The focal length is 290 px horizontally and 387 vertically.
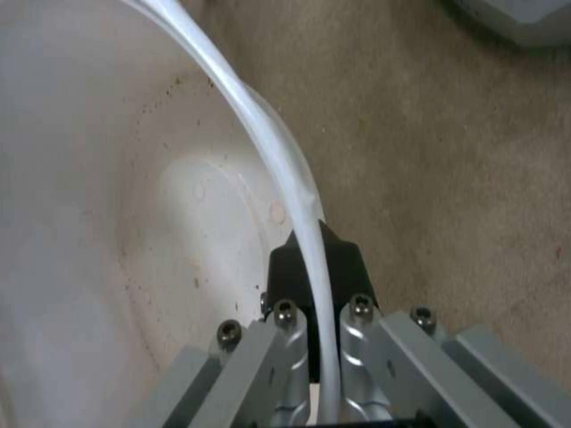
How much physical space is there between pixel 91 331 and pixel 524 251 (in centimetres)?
66.6

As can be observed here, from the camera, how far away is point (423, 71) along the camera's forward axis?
599 mm

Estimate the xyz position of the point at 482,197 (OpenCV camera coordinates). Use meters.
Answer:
(0.382, -0.024, 0.558)

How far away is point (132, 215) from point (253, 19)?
70.7 cm

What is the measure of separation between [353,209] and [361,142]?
116 mm

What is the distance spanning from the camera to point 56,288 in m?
0.205

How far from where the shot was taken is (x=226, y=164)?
0.194m

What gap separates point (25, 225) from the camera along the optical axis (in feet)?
0.637

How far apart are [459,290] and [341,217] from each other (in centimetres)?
26.3

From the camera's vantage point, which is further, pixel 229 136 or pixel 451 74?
pixel 451 74

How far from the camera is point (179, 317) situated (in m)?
0.220

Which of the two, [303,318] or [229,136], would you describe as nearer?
[303,318]

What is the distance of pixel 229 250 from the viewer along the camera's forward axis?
0.204 metres

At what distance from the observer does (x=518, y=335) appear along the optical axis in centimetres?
55.0

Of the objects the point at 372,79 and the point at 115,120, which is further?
the point at 372,79

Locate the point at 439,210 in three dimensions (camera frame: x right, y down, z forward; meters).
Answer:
(0.317, -0.005, 0.595)

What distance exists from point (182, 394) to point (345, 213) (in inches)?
24.34

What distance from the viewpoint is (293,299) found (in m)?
0.106

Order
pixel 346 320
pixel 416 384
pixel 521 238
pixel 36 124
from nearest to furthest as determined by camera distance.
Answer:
pixel 416 384 < pixel 346 320 < pixel 36 124 < pixel 521 238

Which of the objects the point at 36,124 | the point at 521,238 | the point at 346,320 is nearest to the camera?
the point at 346,320

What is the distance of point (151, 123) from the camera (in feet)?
0.653

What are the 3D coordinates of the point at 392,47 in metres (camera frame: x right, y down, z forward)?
(0.234, -0.270, 0.628)

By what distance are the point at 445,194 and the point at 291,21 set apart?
48.8cm
